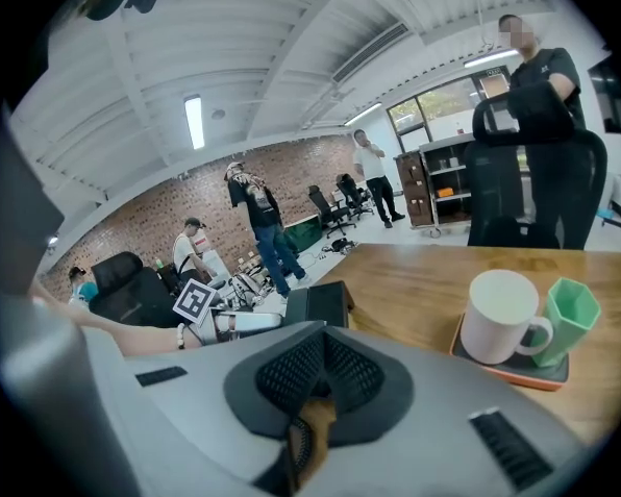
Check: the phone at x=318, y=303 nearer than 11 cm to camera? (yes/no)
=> No
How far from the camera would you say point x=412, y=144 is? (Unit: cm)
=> About 299.4 cm
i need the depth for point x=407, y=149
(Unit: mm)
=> About 3152 mm
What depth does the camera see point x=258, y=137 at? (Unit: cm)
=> About 279.0 cm
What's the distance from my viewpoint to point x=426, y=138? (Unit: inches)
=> About 103.7 in
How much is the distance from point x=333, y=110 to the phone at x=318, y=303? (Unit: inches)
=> About 169.5 in
